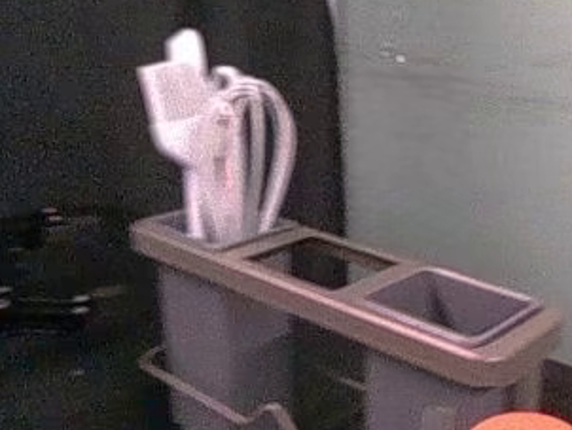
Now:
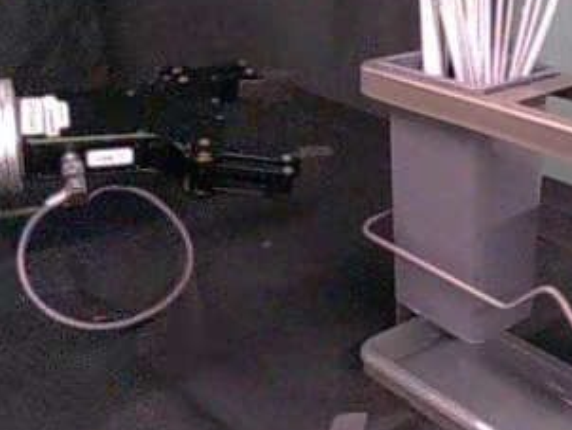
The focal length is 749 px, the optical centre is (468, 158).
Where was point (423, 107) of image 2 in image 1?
[178, 261]
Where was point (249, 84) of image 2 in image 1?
[54, 230]
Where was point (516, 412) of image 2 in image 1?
out of view
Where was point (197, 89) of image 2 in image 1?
[1, 239]
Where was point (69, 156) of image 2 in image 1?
out of view
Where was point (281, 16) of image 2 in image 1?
[117, 144]
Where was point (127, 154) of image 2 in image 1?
out of view
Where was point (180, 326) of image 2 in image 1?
out of view
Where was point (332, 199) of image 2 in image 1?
[145, 326]
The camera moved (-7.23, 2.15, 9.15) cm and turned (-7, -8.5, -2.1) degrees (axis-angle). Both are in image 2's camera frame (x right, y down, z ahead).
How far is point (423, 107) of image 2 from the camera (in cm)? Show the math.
In image 1: (178, 261)
Lens distortion: small
With the camera's turn undone = (178, 261) rotated by (7, 8.5, 2.1) degrees = (300, 158)
Disparity in x = 300 - 423 = -123 px
Pixels from centre = 300 - 468 = -168 px
Depth = (focal length · move right - pixels from centre · move ahead) / disparity = (749 · (-7.23) - (-168) · 9.15) / (-123) = (-5415.27 - (-1537.2)) / (-123) = -3878.07 / (-123) = 31.5 cm
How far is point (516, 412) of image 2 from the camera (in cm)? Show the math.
In image 1: out of view, so can't triangulate
Depth by eye ≈ 34.6 cm
